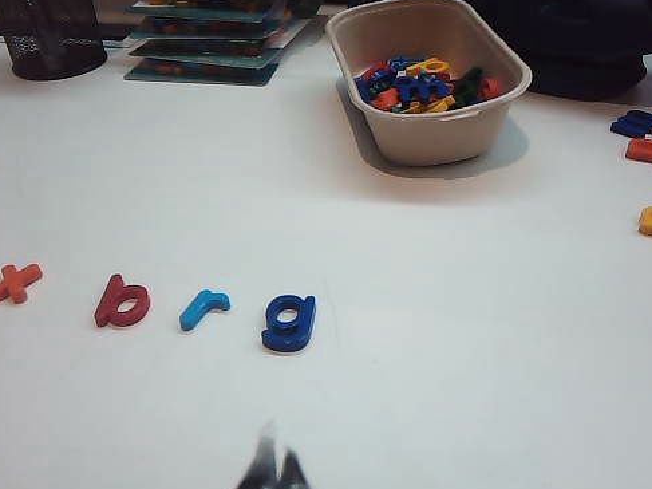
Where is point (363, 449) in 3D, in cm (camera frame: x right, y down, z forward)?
(1.4, 7.9, 23.7)

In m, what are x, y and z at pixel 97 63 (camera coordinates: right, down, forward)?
(-0.210, -0.166, 0.560)

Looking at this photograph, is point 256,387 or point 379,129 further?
point 379,129

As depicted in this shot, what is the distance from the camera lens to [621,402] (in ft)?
0.82

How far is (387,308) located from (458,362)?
45 millimetres

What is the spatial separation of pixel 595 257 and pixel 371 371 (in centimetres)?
14.3

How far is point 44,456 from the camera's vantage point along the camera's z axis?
24.0cm

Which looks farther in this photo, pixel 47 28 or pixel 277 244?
pixel 47 28

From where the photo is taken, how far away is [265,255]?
0.33 metres

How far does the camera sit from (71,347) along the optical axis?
0.28 metres

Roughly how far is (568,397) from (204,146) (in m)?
0.29

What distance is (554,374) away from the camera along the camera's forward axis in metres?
0.26

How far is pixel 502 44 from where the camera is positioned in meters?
0.41

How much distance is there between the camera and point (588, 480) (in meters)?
0.22

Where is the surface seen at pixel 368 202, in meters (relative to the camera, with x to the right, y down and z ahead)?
(0.026, -0.025, 0.371)

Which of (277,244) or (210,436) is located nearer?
(210,436)

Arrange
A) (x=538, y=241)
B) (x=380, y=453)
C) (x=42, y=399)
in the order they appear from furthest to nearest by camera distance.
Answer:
1. (x=538, y=241)
2. (x=42, y=399)
3. (x=380, y=453)

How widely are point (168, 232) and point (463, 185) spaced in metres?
0.18

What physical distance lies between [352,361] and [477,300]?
0.238 ft

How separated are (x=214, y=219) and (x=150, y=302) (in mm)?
75

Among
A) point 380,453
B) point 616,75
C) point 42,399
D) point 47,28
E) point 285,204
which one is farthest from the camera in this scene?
point 47,28

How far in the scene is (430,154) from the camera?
1.265 feet

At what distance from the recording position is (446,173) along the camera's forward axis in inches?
15.53
